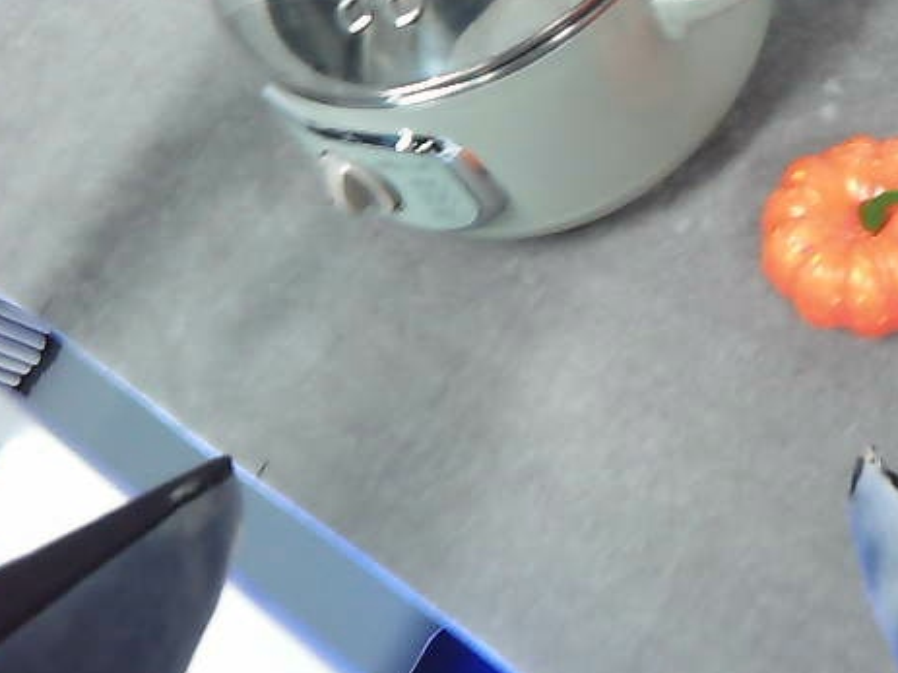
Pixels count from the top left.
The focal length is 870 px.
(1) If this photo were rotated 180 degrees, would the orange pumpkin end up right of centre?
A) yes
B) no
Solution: B) no
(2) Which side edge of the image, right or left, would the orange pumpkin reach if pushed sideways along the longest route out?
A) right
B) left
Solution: B) left
